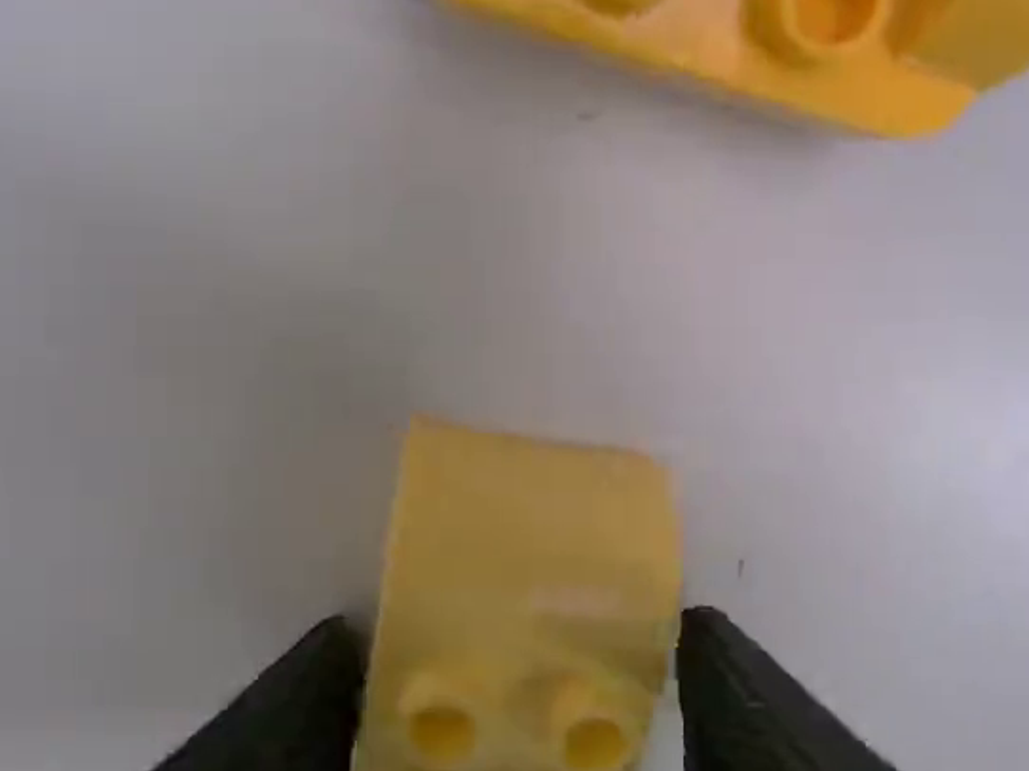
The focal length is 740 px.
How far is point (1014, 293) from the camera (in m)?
0.095
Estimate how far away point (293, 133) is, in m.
0.080
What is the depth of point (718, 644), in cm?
8.1
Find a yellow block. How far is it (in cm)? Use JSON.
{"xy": [528, 627], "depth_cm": 7.4}
